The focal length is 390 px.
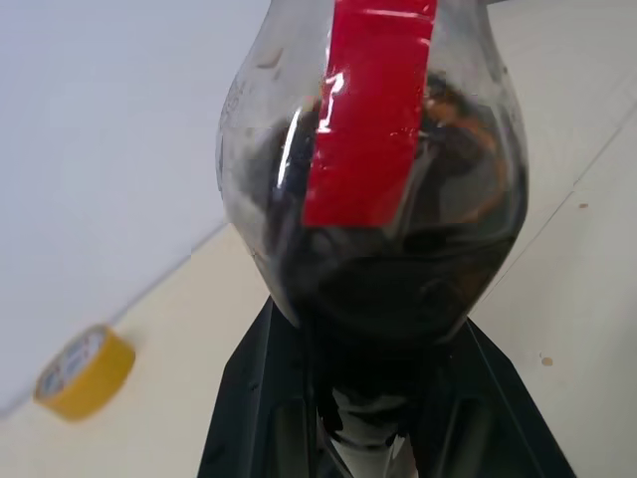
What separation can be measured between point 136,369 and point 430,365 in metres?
0.35

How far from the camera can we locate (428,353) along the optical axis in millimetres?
67

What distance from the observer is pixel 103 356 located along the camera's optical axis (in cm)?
34.9

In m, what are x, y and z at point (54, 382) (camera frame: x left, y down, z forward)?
(0.234, 0.127, 0.349)

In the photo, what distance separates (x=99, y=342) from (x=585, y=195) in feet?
1.32

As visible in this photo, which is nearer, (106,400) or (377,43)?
(377,43)

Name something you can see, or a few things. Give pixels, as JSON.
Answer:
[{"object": "red band", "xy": [373, 120]}]

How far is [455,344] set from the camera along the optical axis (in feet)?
0.22

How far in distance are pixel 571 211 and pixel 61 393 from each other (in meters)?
0.41

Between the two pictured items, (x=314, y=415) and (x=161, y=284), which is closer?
(x=314, y=415)

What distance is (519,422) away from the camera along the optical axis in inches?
2.30

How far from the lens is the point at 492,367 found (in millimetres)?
65

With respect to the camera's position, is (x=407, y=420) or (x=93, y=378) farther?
(x=93, y=378)

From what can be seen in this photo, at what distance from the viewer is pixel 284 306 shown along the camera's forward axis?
0.07 meters

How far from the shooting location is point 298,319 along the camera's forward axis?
6.5 cm

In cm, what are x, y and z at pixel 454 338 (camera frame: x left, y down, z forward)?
(-2.4, 1.7, 6.9)

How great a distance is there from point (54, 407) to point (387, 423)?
0.37 metres

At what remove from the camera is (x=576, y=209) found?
23.7 cm
